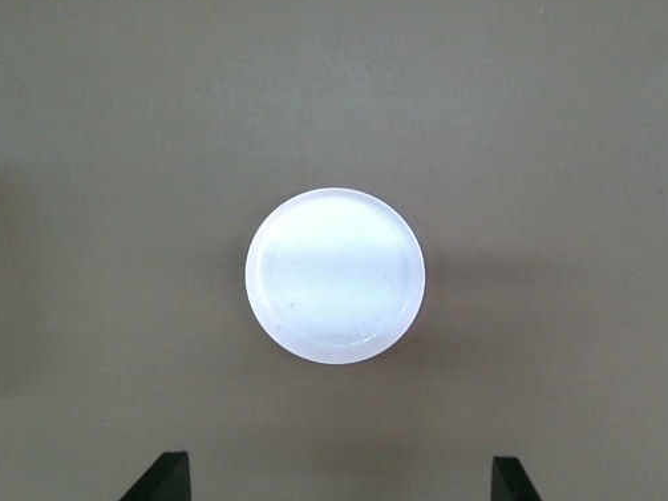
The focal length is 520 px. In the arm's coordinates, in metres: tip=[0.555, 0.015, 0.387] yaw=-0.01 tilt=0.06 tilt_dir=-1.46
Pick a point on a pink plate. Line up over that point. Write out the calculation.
Pink plate: pixel (334, 275)
Where the gripper would land: (362, 273)
Gap right in the image ≈ -0.030 m
Gap up in the image ≈ -0.002 m
Image right, in the arm's axes = (cos(yaw), sin(yaw)) = (cos(-0.01), sin(-0.01)) = (1.000, -0.010)
Image up, in the arm's axes = (-sin(yaw), cos(yaw)) = (0.010, 1.000)
Move = gap right × image right + gap up × image up = -0.030 × (1.000, -0.010) + (-0.002) × (0.010, 1.000) = (-0.030, -0.002) m
New position = tip + move = (0.555, 0.015) + (-0.030, -0.002) = (0.525, 0.013) m
Length of the move = √((-0.030)² + (-0.002)²) = 0.030 m
Lined up already (within 0.02 m)? 0.030 ≥ 0.02, so no
